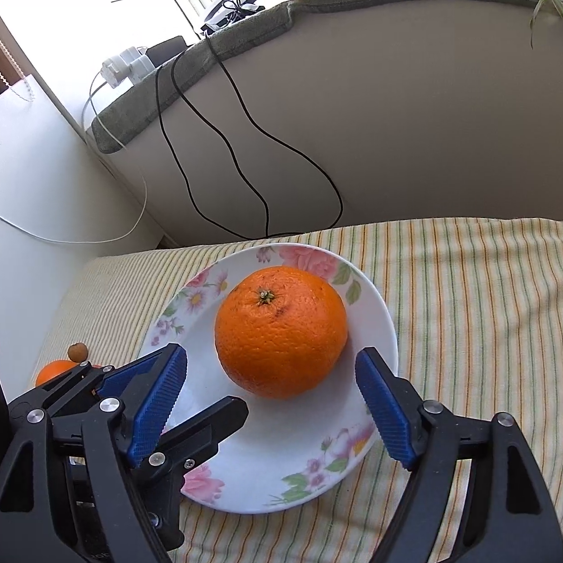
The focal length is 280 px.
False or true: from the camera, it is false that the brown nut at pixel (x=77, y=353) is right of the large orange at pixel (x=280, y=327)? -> true
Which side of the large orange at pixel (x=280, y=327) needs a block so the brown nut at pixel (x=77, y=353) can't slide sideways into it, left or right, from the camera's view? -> left
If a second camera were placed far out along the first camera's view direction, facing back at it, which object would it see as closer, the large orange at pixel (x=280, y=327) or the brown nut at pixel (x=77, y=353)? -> the brown nut
